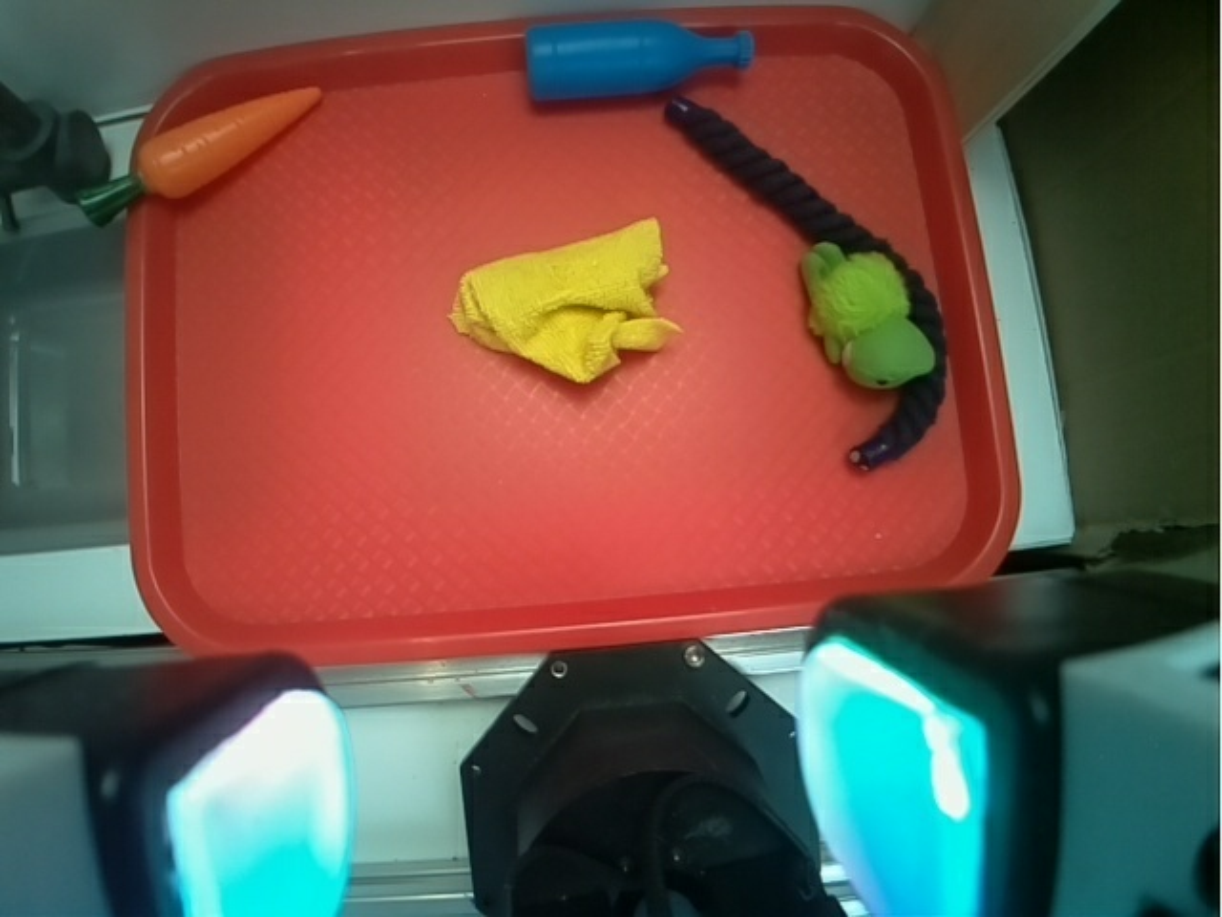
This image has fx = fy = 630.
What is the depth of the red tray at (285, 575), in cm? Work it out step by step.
Physical size ≈ 40.7 cm
Edge pixels: (126, 366), (989, 301)
Apparent size = √((989 - 126)² + (366 - 301)²) = 865 px
Depth = focal length × physical size / apparent size = 630 × 40.7 / 865 = 29.6 cm
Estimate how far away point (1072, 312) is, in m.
0.298
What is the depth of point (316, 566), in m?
0.290
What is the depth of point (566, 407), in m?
0.300
